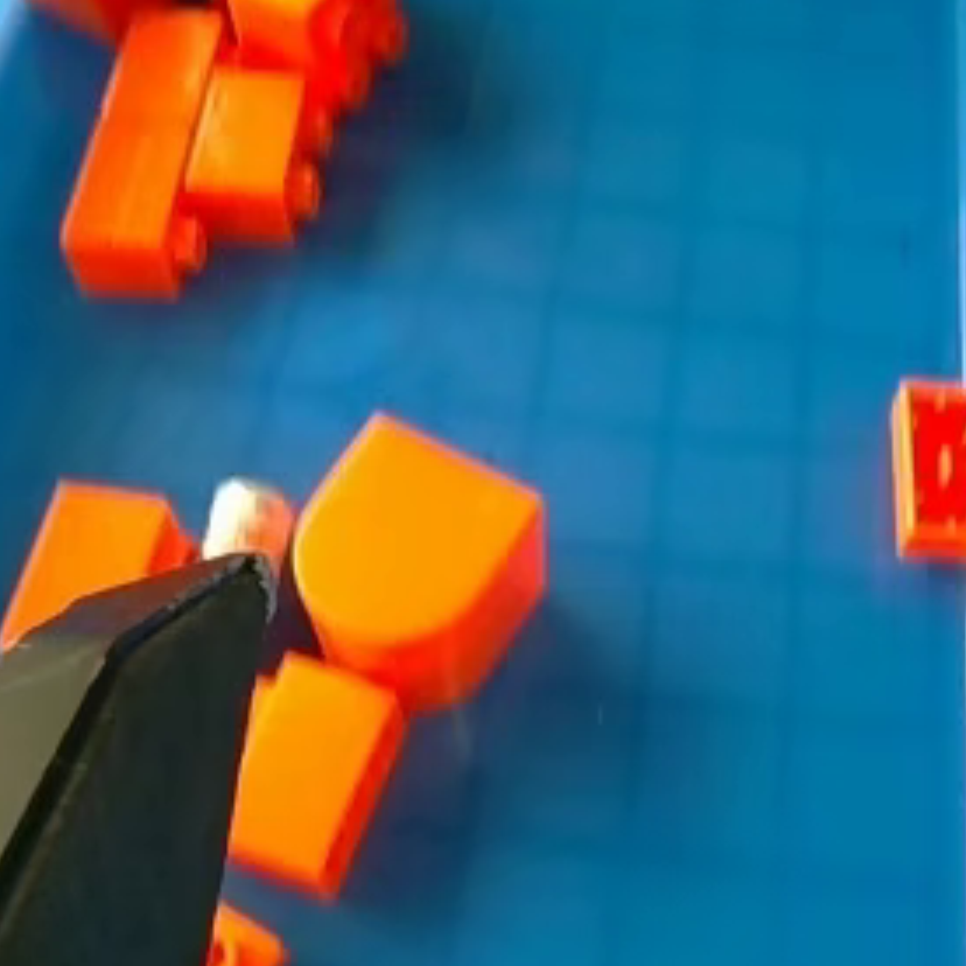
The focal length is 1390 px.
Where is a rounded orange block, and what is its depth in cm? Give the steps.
Location: (421, 561)
Opposite edges: (309, 501), (516, 626)
Size in the image = √((516 − 309)² + (626 − 501)²) = 242 px
Actual size ≈ 3.6 cm
Distance = focal length × actual size ÷ size in the image = 1390 × 3.6 ÷ 242 = 20.7 cm
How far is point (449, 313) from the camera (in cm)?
24.9
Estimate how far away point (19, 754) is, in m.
0.07
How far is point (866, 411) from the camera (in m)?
0.24
